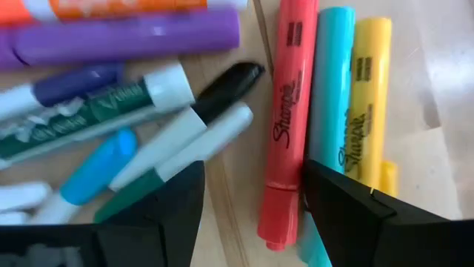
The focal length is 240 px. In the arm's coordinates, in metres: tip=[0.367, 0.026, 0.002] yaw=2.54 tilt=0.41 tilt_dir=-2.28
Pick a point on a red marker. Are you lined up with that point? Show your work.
Red marker: pixel (281, 133)
Going straight down, the gripper lands at: (255, 170)
Offset right in the image ≈ 0.010 m
Offset up in the image ≈ 0.018 m
Image right, in the arm's axes = (cos(yaw), sin(yaw)) = (cos(2.54), sin(2.54)) = (-0.824, 0.566)
Image up, in the arm's axes = (-sin(yaw), cos(yaw)) = (-0.566, -0.824)
Move = offset right · image right + offset up · image up = 0.010 · (-0.824, 0.566) + 0.018 · (-0.566, -0.824) = (-0.018, -0.009) m
Target = tip + move = (0.367, 0.026) + (-0.018, -0.009) = (0.349, 0.017) m
Distance to move = √((-0.018)² + (-0.009)²) = 0.02012 m
Lined up (within 0.02 m)? 0.02012 ≥ 0.02, so no
